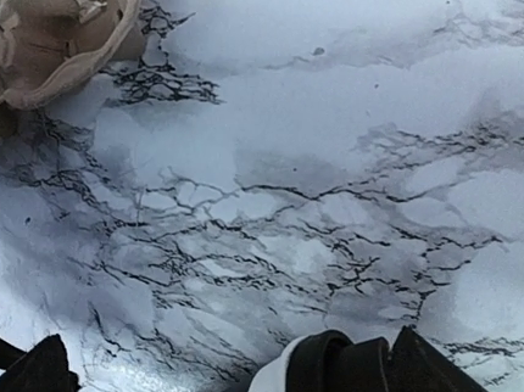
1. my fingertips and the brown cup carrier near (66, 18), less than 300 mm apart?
Yes
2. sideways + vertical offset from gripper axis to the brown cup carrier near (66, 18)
106 mm left, then 53 mm up
